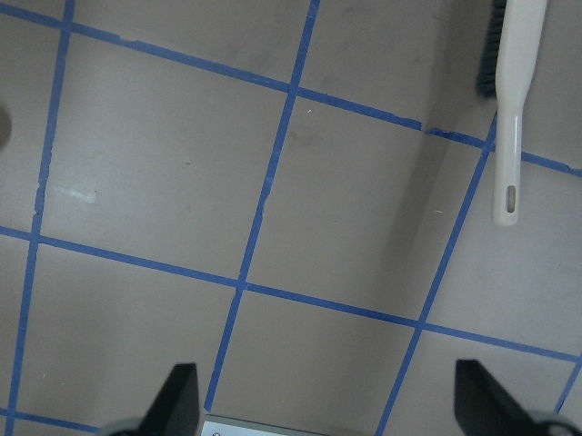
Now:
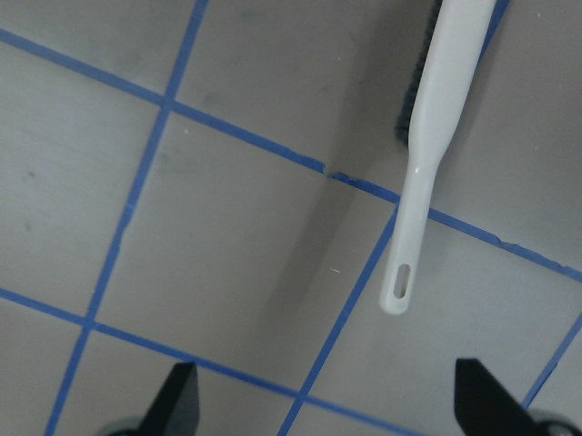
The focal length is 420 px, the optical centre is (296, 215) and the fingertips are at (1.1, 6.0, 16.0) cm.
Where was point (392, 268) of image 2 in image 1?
[500, 190]
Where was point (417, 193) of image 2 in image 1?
[510, 128]
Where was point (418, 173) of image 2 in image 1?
[509, 112]
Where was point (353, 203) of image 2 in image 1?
[447, 152]
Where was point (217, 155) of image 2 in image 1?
[335, 127]
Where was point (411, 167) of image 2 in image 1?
[502, 108]
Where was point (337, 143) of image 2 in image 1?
[431, 104]
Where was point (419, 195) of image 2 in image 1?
[512, 130]
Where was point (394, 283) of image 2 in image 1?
[505, 202]
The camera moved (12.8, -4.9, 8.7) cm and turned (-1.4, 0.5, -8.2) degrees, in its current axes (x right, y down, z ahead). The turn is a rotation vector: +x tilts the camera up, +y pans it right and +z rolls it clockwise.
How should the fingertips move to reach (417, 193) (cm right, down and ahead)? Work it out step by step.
Same point in image 1: (510, 128)
Lens distortion: small
Corrected for the turn = (510, 128) rotated by (1.4, -0.5, 8.2) degrees = (517, 149)
Shift in x = 517 - 417 = 100 px
Pixels from centre = 517 - 296 = 221 px
Depth = (focal length * move right - pixels from centre * move ahead) / shift = (420 * 12.8 - 221 * 8.7) / 100 = (5376 - 1922.7) / 100 = 3453.3 / 100 = 34.5 cm
Right of the camera = (x - centre x) * depth / focal length = (417 - 296) * 34.5 / 420 = 9.9 cm
Down from the camera = (y - centre y) * depth / focal length = (193 - 215) * 34.5 / 420 = -1.8 cm
Offset = (right, down, depth) - fingertips = (9.9, -1.8, 34.5) - (1.1, 6.0, 16.0) = (8.8, -7.8, 18.5) cm
Between the fingers? no
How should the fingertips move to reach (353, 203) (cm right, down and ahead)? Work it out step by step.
Same point in image 1: (447, 152)
Lens distortion: small
Corrected for the turn = (447, 152) rotated by (1.4, -0.5, 8.2) degrees = (452, 164)
Shift in x = 452 - 353 = 99 px
Pixels from centre = 452 - 296 = 156 px
Depth = (focal length * move right - pixels from centre * move ahead) / shift = (420 * 12.8 - 156 * 8.7) / 99 = (5376 - 1357.2) / 99 = 4018.8 / 99 = 40.6 cm
Right of the camera = (x - centre x) * depth / focal length = (353 - 296) * 40.6 / 420 = 5.5 cm
Down from the camera = (y - centre y) * depth / focal length = (203 - 215) * 40.6 / 420 = -1.2 cm
Offset = (right, down, depth) - fingertips = (5.5, -1.2, 40.6) - (1.1, 6.0, 16.0) = (4.4, -7.2, 24.6) cm
Between the fingers? no
